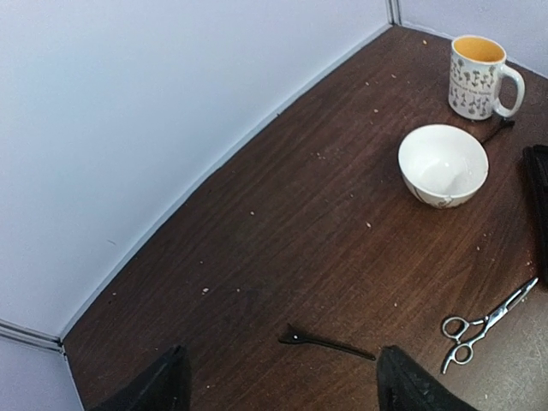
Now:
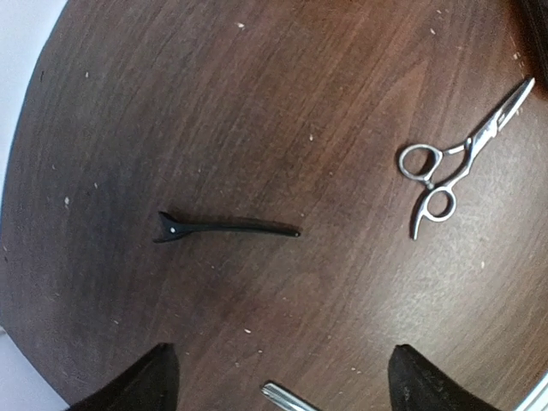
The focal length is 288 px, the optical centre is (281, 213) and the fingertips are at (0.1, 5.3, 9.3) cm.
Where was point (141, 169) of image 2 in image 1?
[280, 294]
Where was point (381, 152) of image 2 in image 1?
[433, 319]
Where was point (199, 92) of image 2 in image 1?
[334, 259]
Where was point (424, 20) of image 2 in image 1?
[474, 241]
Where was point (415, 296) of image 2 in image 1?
out of view
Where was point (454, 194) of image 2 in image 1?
[472, 349]
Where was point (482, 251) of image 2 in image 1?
[486, 387]
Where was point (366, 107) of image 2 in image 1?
[430, 292]
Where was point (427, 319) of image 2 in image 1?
out of view
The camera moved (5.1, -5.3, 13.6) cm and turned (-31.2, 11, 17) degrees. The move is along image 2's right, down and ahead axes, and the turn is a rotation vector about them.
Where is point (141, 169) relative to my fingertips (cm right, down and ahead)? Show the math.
Same point in image 1: (280, 294)
Lens distortion: too large to triangulate
Estimated depth ≈ 23.1 cm
Right of the camera ≈ -12.2 cm
Down from the camera ≈ -3.9 cm
Offset = (right, down, depth) - fingertips = (-12.2, -3.9, 23.1) - (0.1, 5.3, 9.3) = (-12.3, -9.2, 13.8) cm
Between the fingers? no
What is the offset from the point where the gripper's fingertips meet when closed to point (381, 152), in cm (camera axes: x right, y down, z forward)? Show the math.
Same point in image 1: (433, 319)
Lens distortion: too large to triangulate
Estimated depth ≈ 19.0 cm
Right of the camera ≈ 7.0 cm
Down from the camera ≈ -4.3 cm
Offset = (right, down, depth) - fingertips = (7.0, -4.3, 19.0) - (0.1, 5.3, 9.3) = (6.9, -9.6, 9.7) cm
Between the fingers? no
